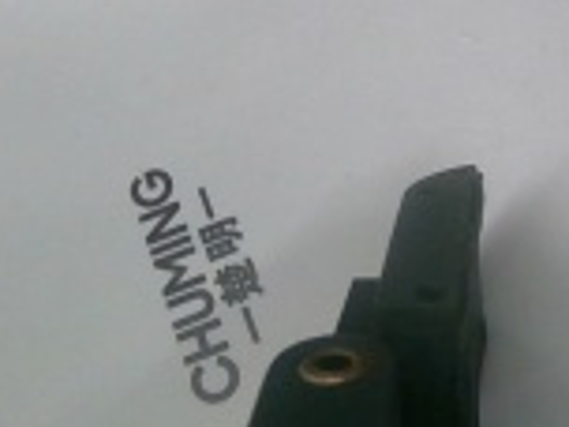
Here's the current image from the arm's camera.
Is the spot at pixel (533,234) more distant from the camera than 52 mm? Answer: Yes.
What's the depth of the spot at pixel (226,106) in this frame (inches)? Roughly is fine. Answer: The camera is 5 in from the spot at pixel (226,106).
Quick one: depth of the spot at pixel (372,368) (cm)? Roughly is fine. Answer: Close to 7 cm.
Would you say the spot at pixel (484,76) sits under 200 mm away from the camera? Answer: Yes.
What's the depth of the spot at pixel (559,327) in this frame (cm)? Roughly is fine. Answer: Maybe 9 cm.
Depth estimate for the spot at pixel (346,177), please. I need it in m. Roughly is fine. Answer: Estimated at 0.11 m.
